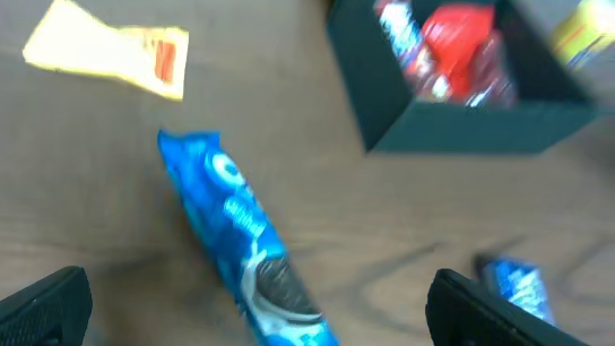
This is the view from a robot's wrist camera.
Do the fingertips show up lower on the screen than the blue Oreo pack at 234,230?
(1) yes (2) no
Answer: (1) yes
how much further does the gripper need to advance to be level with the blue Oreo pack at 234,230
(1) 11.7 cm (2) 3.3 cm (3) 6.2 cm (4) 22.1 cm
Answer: (1) 11.7 cm
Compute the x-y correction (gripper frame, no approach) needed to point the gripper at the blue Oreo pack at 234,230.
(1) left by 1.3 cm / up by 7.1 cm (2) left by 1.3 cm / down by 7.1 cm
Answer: (2) left by 1.3 cm / down by 7.1 cm
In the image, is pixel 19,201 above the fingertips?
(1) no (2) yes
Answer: (2) yes
